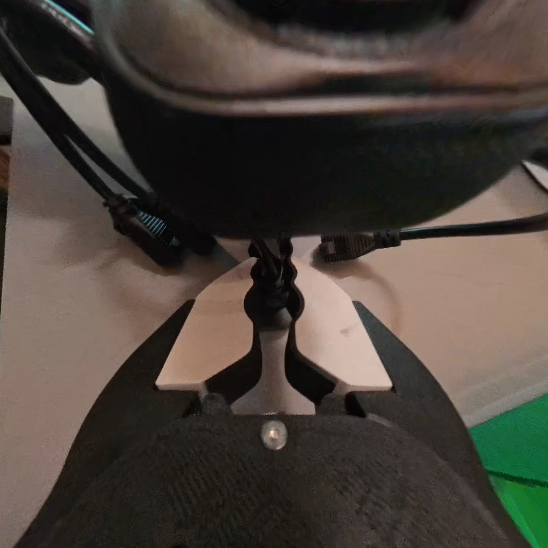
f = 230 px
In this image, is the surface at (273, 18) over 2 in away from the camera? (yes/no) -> No
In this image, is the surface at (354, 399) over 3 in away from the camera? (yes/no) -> No
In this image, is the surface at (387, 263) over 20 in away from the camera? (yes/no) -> No
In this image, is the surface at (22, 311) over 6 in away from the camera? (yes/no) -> Yes
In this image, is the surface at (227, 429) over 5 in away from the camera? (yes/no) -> No
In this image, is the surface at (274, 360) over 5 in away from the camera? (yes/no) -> Yes
